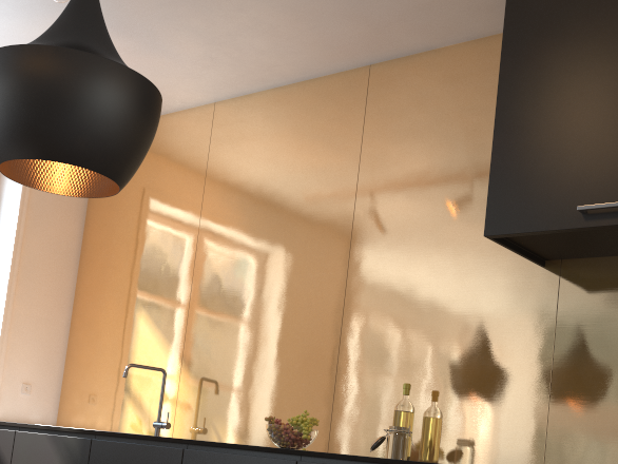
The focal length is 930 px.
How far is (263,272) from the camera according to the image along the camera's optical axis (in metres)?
4.78

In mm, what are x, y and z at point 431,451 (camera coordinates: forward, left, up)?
(3861, -521, -925)

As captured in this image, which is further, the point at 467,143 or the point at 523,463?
the point at 467,143

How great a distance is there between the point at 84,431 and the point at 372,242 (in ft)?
5.27

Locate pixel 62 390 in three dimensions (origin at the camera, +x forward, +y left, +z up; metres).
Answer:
(5.62, 1.51, -0.96)

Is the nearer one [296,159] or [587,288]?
[587,288]

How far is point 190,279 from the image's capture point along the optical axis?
5.12 meters

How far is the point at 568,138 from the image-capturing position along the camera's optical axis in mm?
3324

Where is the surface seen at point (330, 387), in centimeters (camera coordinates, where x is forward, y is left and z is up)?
(430, -10, -72)

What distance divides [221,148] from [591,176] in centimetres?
247

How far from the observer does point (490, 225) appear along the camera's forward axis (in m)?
3.43

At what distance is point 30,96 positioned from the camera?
2.02m

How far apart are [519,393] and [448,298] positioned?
0.55 meters

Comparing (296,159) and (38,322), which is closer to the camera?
(296,159)

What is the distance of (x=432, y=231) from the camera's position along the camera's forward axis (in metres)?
4.17

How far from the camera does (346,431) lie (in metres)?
4.17

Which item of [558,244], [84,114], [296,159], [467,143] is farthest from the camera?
[296,159]

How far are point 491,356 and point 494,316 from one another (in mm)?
168

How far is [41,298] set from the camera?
5.59 m

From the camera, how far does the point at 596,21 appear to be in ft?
11.1

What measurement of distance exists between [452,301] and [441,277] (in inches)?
5.0

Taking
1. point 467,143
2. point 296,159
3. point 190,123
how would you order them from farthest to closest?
1. point 190,123
2. point 296,159
3. point 467,143

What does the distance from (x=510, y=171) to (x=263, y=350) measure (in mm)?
1733
